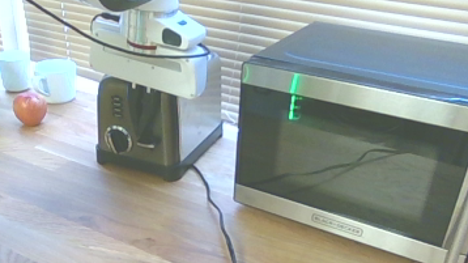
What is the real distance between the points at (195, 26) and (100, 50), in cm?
16.7
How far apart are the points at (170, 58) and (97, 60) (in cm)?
13.7
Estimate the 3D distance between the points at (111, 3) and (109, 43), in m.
0.164
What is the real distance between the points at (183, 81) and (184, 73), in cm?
1.3
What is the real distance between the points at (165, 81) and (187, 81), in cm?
3.9
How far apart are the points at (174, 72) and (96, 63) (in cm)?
14.6
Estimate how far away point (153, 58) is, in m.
0.782
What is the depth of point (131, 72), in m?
0.810
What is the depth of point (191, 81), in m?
0.764
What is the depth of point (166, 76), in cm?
78.2
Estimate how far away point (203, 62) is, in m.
0.755
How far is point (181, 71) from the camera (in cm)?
76.6
